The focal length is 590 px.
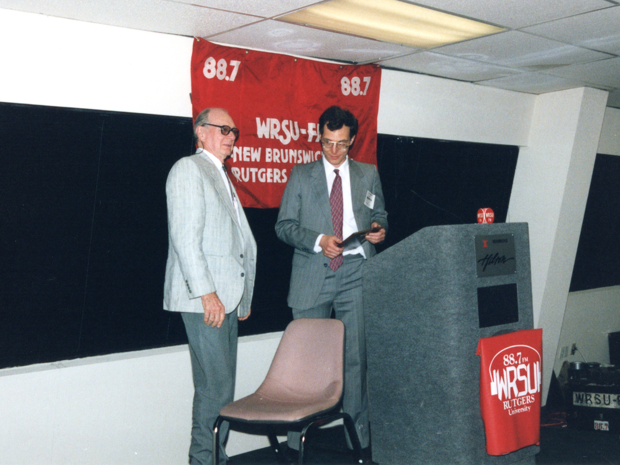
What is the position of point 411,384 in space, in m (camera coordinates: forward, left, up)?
(2.37, -0.41, -0.61)

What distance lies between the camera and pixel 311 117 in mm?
3600

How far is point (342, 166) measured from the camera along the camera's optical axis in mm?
3168

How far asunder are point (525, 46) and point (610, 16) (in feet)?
1.91

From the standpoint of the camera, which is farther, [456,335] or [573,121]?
[573,121]

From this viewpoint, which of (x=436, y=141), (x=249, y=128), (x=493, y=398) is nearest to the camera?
(x=493, y=398)

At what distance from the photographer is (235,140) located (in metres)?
2.94

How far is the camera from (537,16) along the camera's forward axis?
289 cm

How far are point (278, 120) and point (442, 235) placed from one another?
154cm

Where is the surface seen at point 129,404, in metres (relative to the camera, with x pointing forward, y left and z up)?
(3.01, 0.91, -0.87)

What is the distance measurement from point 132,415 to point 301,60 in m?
2.19

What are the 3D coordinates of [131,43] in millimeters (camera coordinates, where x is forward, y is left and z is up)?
(2917, 876, 925)

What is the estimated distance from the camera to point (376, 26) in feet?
10.2

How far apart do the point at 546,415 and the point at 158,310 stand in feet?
10.4

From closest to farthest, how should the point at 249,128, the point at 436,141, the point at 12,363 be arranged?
the point at 12,363
the point at 249,128
the point at 436,141

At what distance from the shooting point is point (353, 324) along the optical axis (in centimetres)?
308

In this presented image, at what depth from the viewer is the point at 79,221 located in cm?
286

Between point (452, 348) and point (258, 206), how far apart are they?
158 cm

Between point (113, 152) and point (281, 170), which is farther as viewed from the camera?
point (281, 170)

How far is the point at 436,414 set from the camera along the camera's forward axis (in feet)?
7.39

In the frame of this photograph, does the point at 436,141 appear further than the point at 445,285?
Yes

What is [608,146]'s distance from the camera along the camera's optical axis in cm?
568

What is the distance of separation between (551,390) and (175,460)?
10.4 feet
